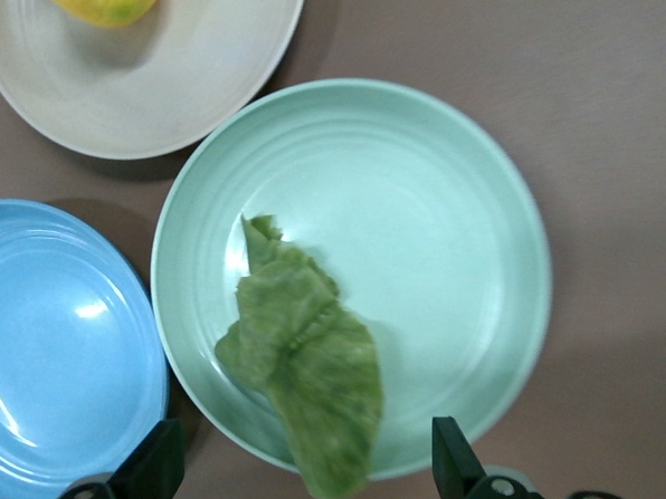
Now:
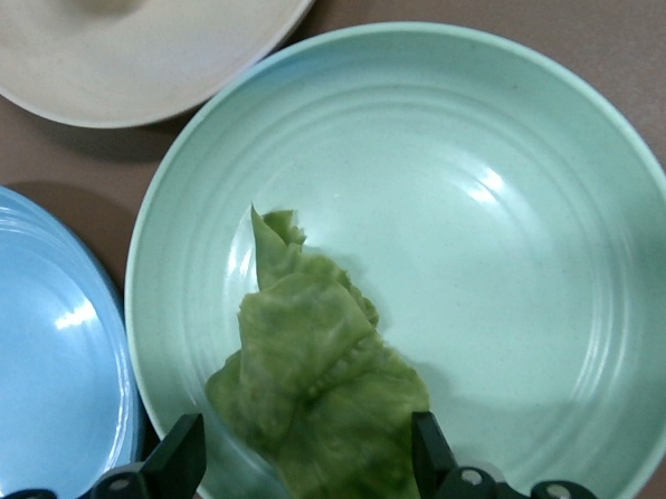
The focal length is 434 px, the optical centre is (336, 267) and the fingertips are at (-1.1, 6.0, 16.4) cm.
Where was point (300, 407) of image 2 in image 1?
[284, 356]
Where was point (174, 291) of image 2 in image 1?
[186, 279]
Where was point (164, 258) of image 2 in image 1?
[178, 254]
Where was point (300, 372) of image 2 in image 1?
[282, 330]
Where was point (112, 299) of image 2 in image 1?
[140, 288]
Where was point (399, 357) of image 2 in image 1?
[355, 317]
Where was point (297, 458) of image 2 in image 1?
[282, 388]
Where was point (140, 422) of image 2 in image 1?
[166, 377]
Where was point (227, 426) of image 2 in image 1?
[231, 377]
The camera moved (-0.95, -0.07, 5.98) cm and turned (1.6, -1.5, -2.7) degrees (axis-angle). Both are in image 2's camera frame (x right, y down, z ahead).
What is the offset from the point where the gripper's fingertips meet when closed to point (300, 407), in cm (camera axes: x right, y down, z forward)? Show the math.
Same point in image 1: (284, 356)
Lens distortion: small
With the camera's turn undone = (284, 356) rotated by (-1.6, 1.5, 2.7) degrees = (291, 366)
Shift in y = 366 − 407 = -41 px
Pixels from centre = 366 − 267 = 99 px
Depth = (focal length × move down − pixels from centre × move ahead) ÷ shift = (434 × (-0.07) − 99 × 5.98) ÷ (-41) = (-30.38 − 592.02) ÷ (-41) = -622.4 ÷ (-41) = 15.2 cm
Right of the camera = (x − centre x) × depth ÷ focal length = (300 − 336) × 15.2 ÷ 434 = -1.3 cm
Down from the camera = (y − centre y) × depth ÷ focal length = (407 − 267) × 15.2 ÷ 434 = 4.9 cm
From the fingertips = (right, down, depth) − fingertips = (-1.3, 4.9, 15.2) − (-1.1, 6.0, 16.4) = (-0.2, -1.1, -1.2) cm
Between the fingers? maybe
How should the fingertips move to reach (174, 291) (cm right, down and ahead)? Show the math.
Same point in image 1: (186, 279)
Lens distortion: small
With the camera's turn undone = (186, 279) rotated by (-1.6, 1.5, 2.7) degrees = (198, 284)
Shift in x = 198 − 174 = 24 px
Pixels from centre = 198 − 336 = -138 px
Depth = (focal length × move right − pixels from centre × move ahead) ÷ shift = (434 × (-0.95) − (-138) × 5.98) ÷ 24 = (-412.3 − (-825.24)) ÷ 24 = 412.94 ÷ 24 = 17.2 cm
Right of the camera = (x − centre x) × depth ÷ focal length = (174 − 336) × 17.2 ÷ 434 = -6.4 cm
Down from the camera = (y − centre y) × depth ÷ focal length = (291 − 267) × 17.2 ÷ 434 = 1.0 cm
From the fingertips = (right, down, depth) − fingertips = (-6.4, 1.0, 17.2) − (-1.1, 6.0, 16.4) = (-5.3, -5.0, 0.8) cm
Between the fingers? no
